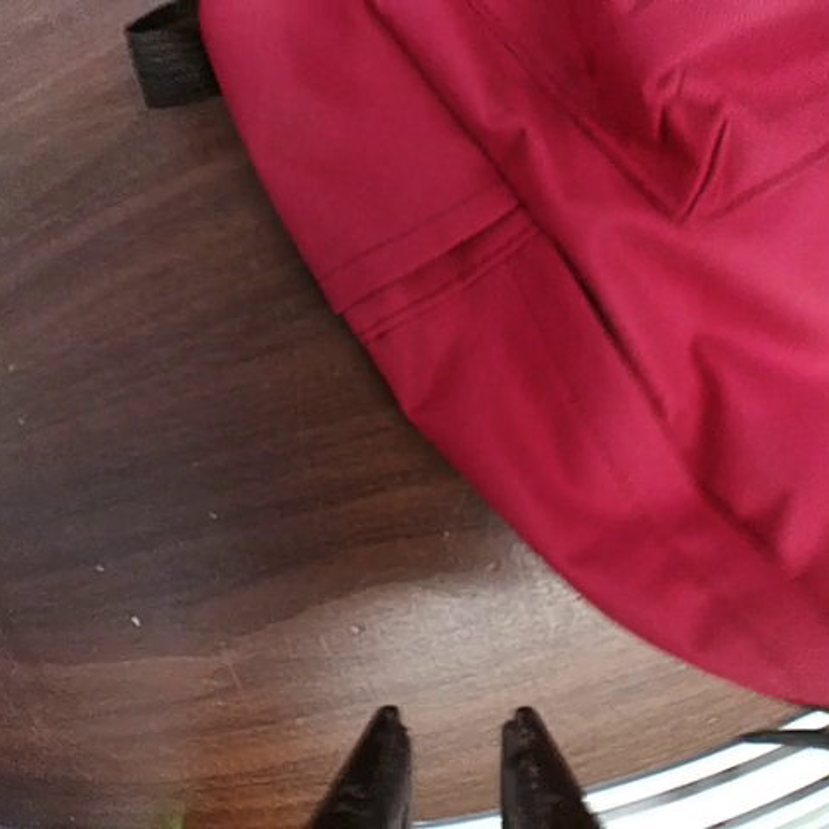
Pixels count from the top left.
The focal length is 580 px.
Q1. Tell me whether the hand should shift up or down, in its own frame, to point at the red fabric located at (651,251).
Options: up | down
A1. up

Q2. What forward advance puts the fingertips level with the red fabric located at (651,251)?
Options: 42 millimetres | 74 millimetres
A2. 74 millimetres

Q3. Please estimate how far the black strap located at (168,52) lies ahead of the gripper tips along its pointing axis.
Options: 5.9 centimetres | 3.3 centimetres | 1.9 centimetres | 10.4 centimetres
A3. 10.4 centimetres

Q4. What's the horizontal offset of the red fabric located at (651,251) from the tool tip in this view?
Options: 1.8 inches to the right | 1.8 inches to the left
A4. 1.8 inches to the right

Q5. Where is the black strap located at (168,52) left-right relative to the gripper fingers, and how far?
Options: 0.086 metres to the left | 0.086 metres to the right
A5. 0.086 metres to the left

